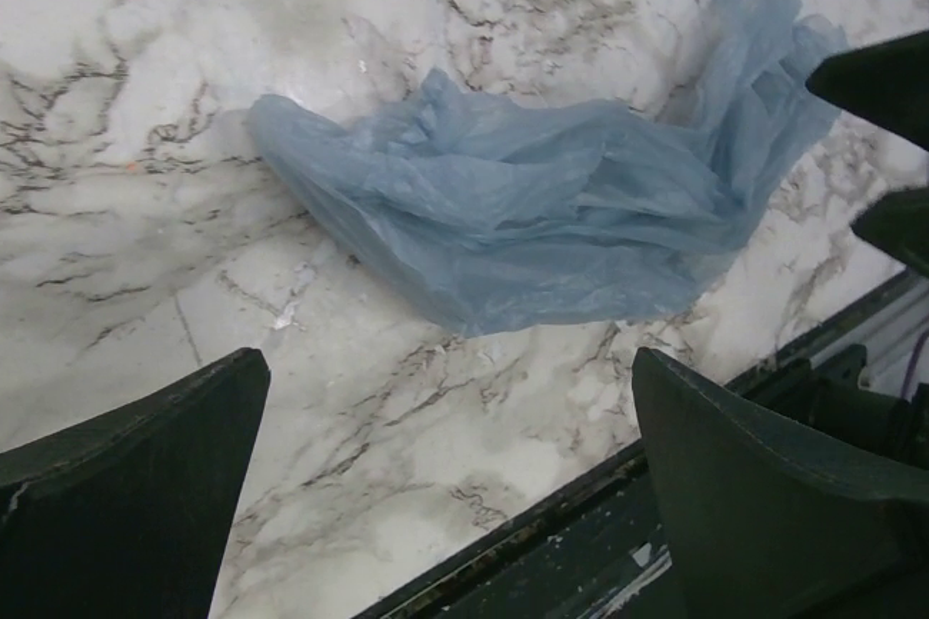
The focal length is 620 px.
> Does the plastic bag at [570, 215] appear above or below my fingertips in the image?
above
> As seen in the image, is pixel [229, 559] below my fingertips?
yes
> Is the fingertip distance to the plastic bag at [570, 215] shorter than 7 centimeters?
no
